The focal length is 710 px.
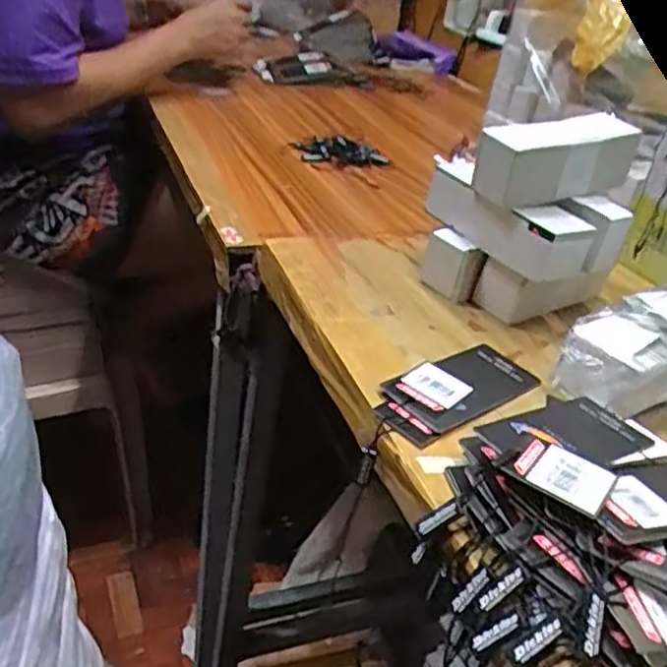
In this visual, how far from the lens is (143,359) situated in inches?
48.07

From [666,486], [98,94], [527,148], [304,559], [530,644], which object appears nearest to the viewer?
[530,644]

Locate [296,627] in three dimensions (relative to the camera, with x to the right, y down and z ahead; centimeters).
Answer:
(-4.6, 36.4, 87.7)

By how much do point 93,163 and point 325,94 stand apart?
1.346 feet

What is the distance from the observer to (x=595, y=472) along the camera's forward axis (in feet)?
1.122

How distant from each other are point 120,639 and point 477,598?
1123 mm

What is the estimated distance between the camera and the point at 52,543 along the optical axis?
0.628m

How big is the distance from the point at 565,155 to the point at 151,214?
0.680 m

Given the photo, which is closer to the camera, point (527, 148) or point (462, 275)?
point (527, 148)

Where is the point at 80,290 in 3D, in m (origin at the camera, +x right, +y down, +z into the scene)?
(-0.382, -0.065, 1.066)

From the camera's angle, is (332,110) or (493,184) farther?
(332,110)

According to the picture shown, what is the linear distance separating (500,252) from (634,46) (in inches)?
15.00

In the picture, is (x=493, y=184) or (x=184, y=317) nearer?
(x=493, y=184)

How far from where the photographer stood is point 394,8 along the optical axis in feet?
4.944

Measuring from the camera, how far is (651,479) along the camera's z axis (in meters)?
0.360

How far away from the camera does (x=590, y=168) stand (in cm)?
51.0

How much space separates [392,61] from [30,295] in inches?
31.23

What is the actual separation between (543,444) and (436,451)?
0.061 metres

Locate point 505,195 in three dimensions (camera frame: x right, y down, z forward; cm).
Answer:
(11.8, -9.5, 48.5)

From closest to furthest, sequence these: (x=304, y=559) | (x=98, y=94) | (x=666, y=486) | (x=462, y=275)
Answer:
(x=666, y=486) → (x=462, y=275) → (x=98, y=94) → (x=304, y=559)

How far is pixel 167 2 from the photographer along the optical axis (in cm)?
114.8

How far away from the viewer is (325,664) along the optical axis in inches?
39.35

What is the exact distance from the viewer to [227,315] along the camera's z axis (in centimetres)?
62.2
